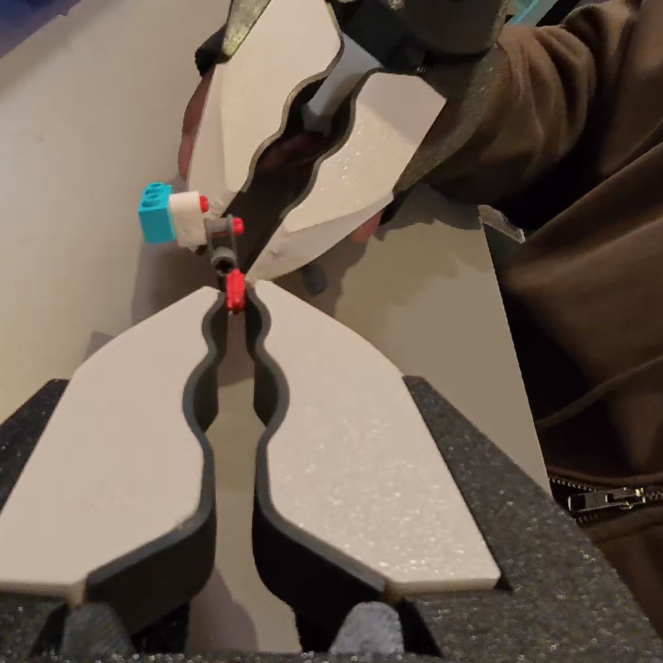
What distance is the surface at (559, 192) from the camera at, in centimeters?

Roughly 41.5 centimeters.

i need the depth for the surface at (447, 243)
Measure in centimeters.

Approximately 36.0 centimeters.

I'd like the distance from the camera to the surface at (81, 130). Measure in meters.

It's 0.221 meters away.

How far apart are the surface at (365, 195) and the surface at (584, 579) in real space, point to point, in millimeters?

Roughly 128 millimeters in a straight line.

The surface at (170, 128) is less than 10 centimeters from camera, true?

no

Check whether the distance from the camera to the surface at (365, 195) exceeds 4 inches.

yes

